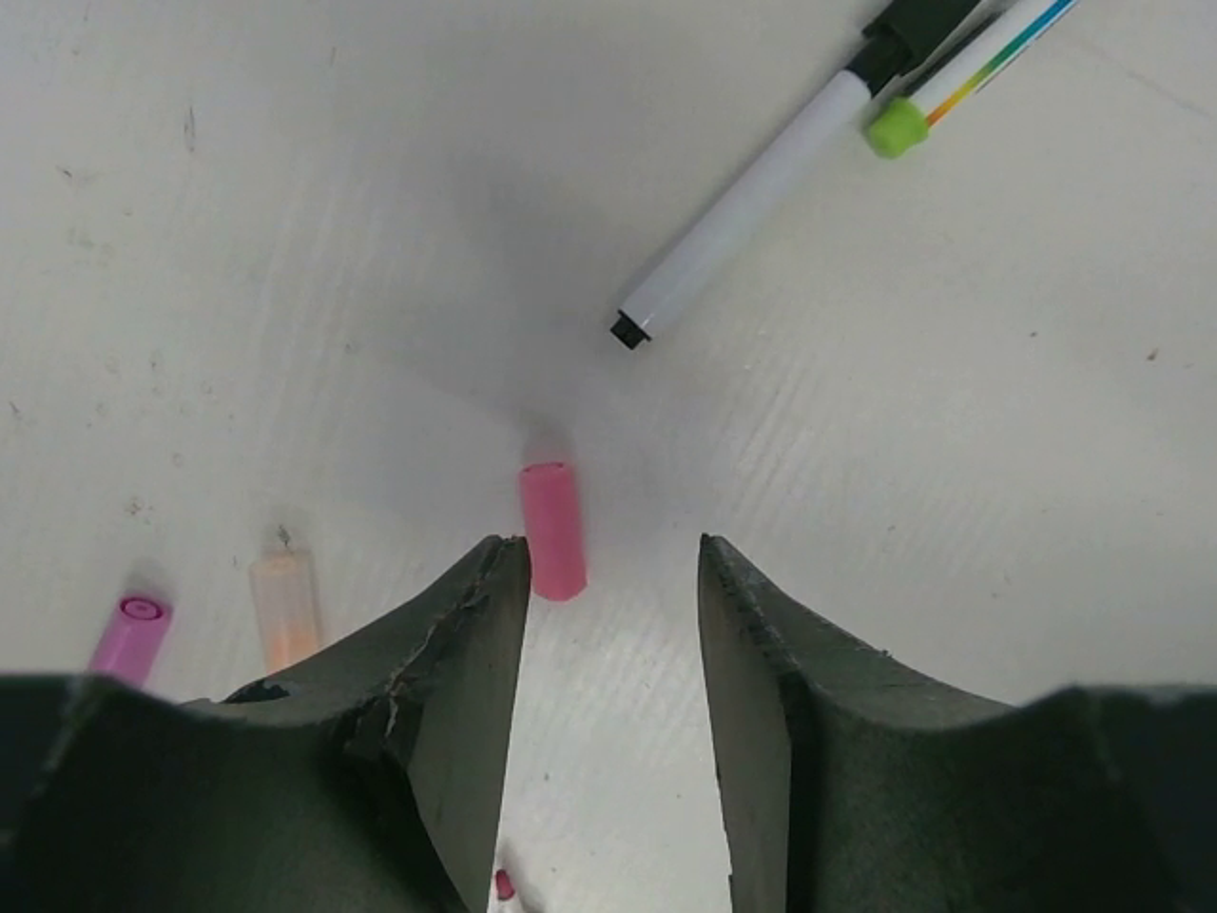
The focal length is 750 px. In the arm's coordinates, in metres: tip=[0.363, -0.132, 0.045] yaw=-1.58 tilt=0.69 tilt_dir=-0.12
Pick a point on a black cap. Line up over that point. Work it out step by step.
Black cap: pixel (909, 29)
Where the gripper would land: (601, 518)
Offset right in the image ≈ 0.060 m
Offset up in the image ≈ 0.102 m
Image right, in the arm's axes = (cos(yaw), sin(yaw)) = (cos(-1.58), sin(-1.58)) = (-0.009, -1.000)
Image up, in the arm's axes = (-sin(yaw), cos(yaw)) = (1.000, -0.009)
Move = offset right × image right + offset up × image up = 0.060 × (-0.009, -1.000) + 0.102 × (1.000, -0.009) = (0.101, -0.061) m
New position = tip + move = (0.363, -0.132) + (0.101, -0.061) = (0.464, -0.193) m
Length of the move = √(0.101² + (-0.061)²) = 0.118 m
Lined up to begin with (within 0.02 m)? 0.118 ≥ 0.02, so no
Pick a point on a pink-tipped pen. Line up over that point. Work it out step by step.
Pink-tipped pen: pixel (546, 484)
Where the gripper would land: (601, 518)
Offset right in the image ≈ -0.013 m
Offset up in the image ≈ 0.009 m
Image right, in the arm's axes = (cos(yaw), sin(yaw)) = (cos(-1.58), sin(-1.58)) = (-0.009, -1.000)
Image up, in the arm's axes = (-sin(yaw), cos(yaw)) = (1.000, -0.009)
Move = offset right × image right + offset up × image up = -0.013 × (-0.009, -1.000) + 0.009 × (1.000, -0.009) = (0.009, 0.013) m
New position = tip + move = (0.363, -0.132) + (0.009, 0.013) = (0.372, -0.119) m
Length of the move = √(0.009² + 0.013²) = 0.016 m
Lined up to begin with (within 0.02 m)? 0.016 < 0.02, so yes
